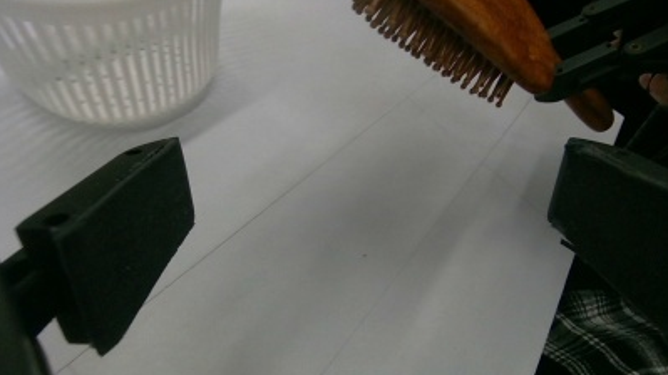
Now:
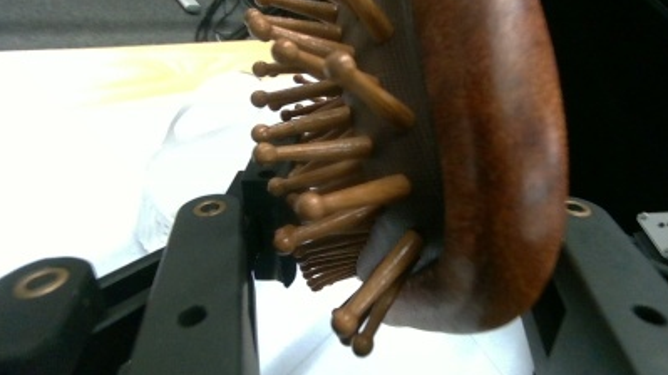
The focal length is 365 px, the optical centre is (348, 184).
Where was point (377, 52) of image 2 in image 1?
moved
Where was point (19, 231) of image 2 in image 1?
out of view
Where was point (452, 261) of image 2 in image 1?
on the gripper
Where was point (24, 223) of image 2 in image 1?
out of view
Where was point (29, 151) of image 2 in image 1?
out of view
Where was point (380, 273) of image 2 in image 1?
moved
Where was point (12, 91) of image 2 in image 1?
out of view
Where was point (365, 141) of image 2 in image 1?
moved
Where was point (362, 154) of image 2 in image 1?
moved
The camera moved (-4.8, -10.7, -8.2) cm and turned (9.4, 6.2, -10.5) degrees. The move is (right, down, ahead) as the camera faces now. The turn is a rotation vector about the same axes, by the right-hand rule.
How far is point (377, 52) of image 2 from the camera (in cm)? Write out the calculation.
Same point in image 1: it moved, so can't triangulate
Depth by eye ≈ 7.9 cm
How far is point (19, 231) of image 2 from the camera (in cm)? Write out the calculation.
Same point in image 1: out of view, so can't triangulate
Depth by eye ≈ 25.5 cm
